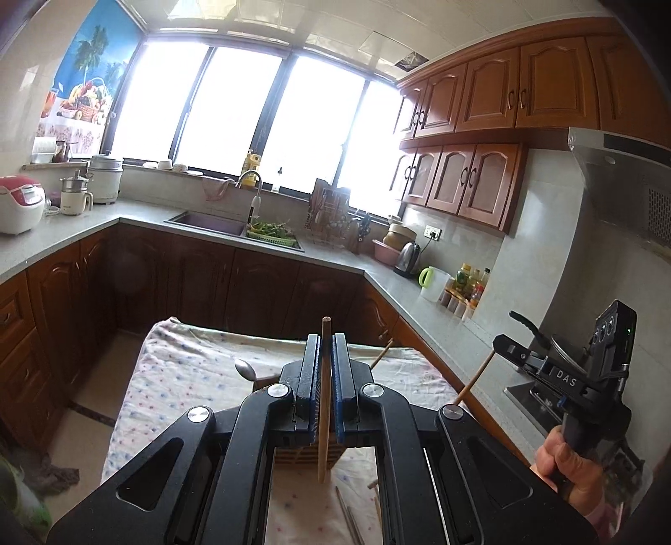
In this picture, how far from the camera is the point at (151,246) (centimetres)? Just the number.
114.9
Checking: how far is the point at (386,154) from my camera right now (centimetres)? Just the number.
198.3
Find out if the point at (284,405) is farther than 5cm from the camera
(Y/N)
Y.
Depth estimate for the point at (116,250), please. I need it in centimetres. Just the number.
109.6
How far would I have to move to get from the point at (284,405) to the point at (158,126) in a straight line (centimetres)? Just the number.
227.8
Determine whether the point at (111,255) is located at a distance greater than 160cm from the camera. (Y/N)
N.
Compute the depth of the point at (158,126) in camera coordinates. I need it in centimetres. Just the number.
149.9
